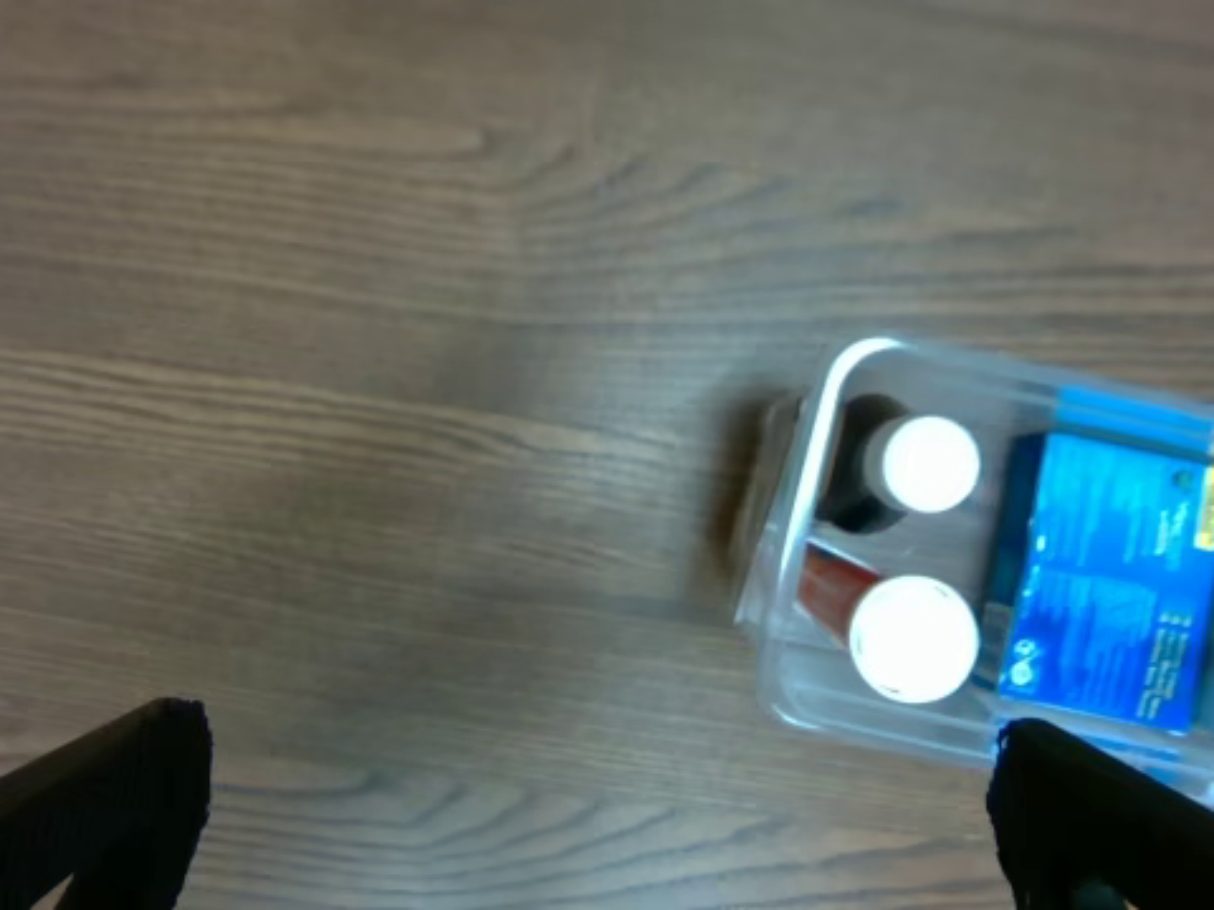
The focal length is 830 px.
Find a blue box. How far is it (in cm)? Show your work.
Location: (1114, 514)
Endpoints: (1077, 710), (1128, 449)
Span in pixels = sqrt((1128 - 1077)^2 + (710 - 449)^2) = 266 px
Physical span: about 10.9 cm
Depth = focal length * physical span / span in pixels = 830 * 10.9 / 266 = 34.0 cm
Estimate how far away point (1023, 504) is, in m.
0.345
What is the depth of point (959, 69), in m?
0.367
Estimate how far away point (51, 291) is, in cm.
34.8
